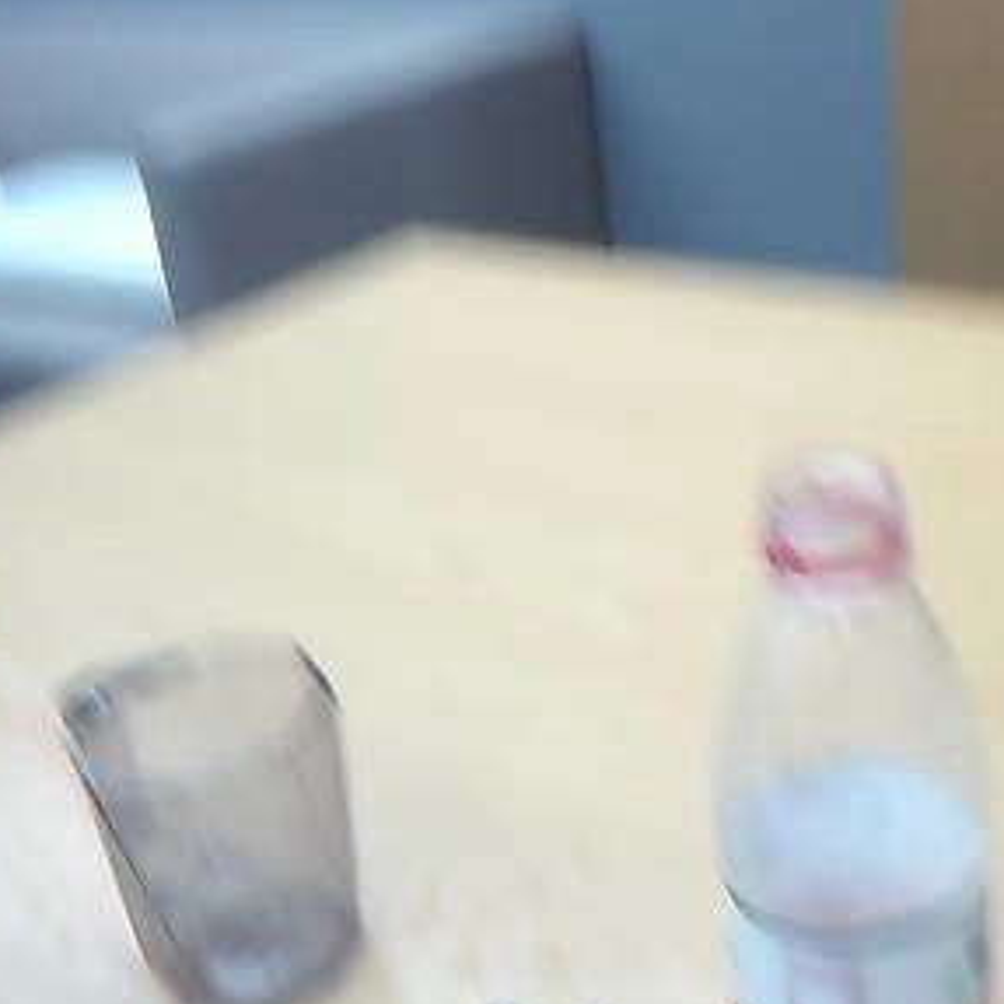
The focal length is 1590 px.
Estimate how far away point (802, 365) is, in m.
0.993
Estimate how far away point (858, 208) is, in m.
2.167
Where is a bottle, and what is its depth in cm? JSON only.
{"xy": [848, 795], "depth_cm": 34.7}
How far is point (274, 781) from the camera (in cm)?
49.2
